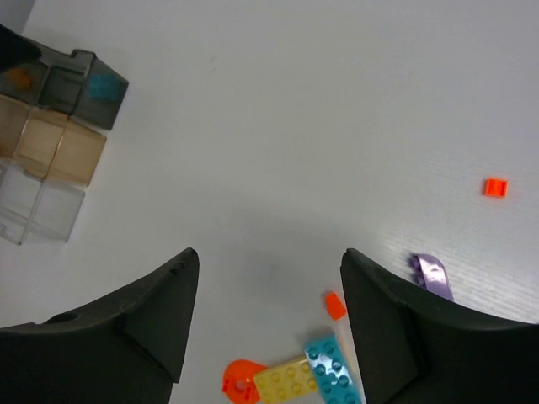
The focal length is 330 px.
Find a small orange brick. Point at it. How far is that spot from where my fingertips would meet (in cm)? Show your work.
Where the fingertips would meet: at (269, 256), depth ~ 14.9 cm
Small orange brick: at (494, 185), depth ~ 30.3 cm
Forward = object depth - fingertip depth = 30.3 - 14.9 = 15.4 cm
Right of the fingertips ~ 20.6 cm
Down from the fingertips ~ -4.0 cm
Distance = sqrt(forward**2 + right**2 + down**2) = sqrt(15.4**2 + 20.6**2 + (-4.0)**2) = 26.0 cm
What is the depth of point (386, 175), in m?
0.337
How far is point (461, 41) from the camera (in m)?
0.336
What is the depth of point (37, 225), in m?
0.387
